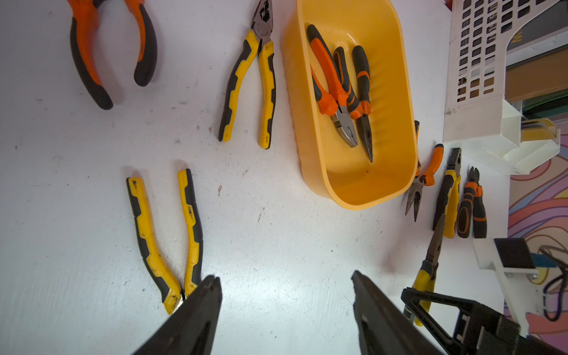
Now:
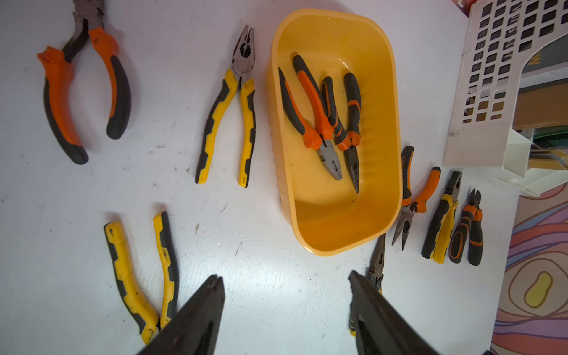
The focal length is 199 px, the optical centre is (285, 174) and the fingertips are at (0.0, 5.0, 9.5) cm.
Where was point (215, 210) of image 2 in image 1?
[237, 173]
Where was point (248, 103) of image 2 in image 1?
[268, 64]
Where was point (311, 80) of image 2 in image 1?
[325, 48]
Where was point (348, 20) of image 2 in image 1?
out of view
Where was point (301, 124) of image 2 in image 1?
[318, 89]
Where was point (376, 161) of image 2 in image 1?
[388, 128]
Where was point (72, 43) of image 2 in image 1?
out of view
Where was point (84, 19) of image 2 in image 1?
out of view
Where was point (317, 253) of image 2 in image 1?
[345, 207]
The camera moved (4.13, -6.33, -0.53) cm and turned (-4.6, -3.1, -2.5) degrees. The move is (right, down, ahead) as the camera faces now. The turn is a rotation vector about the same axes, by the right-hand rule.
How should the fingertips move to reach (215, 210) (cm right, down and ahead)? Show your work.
In image 1: (237, 173)
Lens distortion: small
Corrected for the turn = (237, 173) rotated by (4.6, 3.1, 2.5) degrees = (249, 155)
Disparity in y = 155 - 210 = -55 px
Pixels from centre = 155 - 174 = -19 px
Depth = (focal length · move down - pixels from centre · move ahead) / disparity = (199 · (-6.33) - (-19) · (-0.53)) / (-55) = (-1259.67 - 10.07) / (-55) = -1269.74 / (-55) = 23.1 cm
Right of the camera ≈ -8.1 cm
Down from the camera ≈ 4.0 cm
Offset = (right, down, depth) - fingertips = (-8.1, 4.0, 23.1) - (0.0, 5.0, 9.5) = (-8.1, -1.0, 13.6) cm
If I closed now, would that point be between the fingertips? no
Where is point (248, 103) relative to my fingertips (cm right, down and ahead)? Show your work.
In image 1: (268, 64)
Lens distortion: small
Corrected for the turn = (268, 64) rotated by (4.6, 3.1, 2.5) degrees = (284, 42)
Disparity in y = 42 - 103 = -61 px
Pixels from centre = 42 - 174 = -132 px
Depth = (focal length · move down - pixels from centre · move ahead) / disparity = (199 · (-6.33) - (-132) · (-0.53)) / (-61) = (-1259.67 - 69.96) / (-61) = -1329.63 / (-61) = 21.8 cm
Right of the camera ≈ -4.0 cm
Down from the camera ≈ -7.3 cm
Offset = (right, down, depth) - fingertips = (-4.0, -7.3, 21.8) - (0.0, 5.0, 9.5) = (-4.0, -12.3, 12.3) cm
If I closed now, would that point be between the fingertips? no
